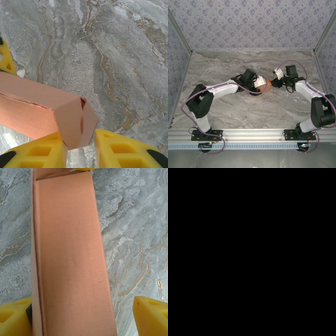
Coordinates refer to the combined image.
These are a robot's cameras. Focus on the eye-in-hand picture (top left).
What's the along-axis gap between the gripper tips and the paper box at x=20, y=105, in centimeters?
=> Around 0.6 centimeters to go.
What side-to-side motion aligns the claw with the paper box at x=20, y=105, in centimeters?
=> 4.0 centimeters to the left.
